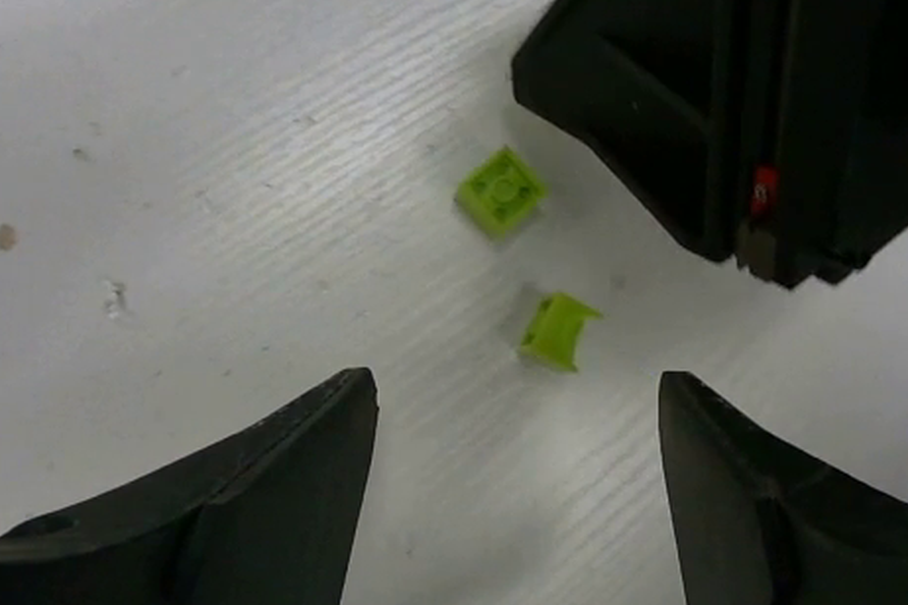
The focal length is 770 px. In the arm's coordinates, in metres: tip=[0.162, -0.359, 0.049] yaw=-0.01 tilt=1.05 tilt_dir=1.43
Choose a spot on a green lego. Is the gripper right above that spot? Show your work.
Green lego: pixel (502, 193)
Where the gripper would land: (493, 394)
Error right in the image ≈ 0.001 m
Error up in the image ≈ 0.049 m
Image right, in the arm's axes = (cos(yaw), sin(yaw)) = (cos(-0.01), sin(-0.01)) = (1.000, -0.010)
Image up, in the arm's axes = (-sin(yaw), cos(yaw)) = (0.010, 1.000)
Move = error right * image right + error up * image up = 0.001 * (1.000, -0.010) + 0.049 * (0.010, 1.000) = (0.001, 0.049) m
Target = tip + move = (0.162, -0.359) + (0.001, 0.049) = (0.163, -0.310) m
Length of the move = sqrt(0.001^2 + 0.049^2) = 0.049 m
Lined up (within 0.02 m)? 0.049 >= 0.02, so no
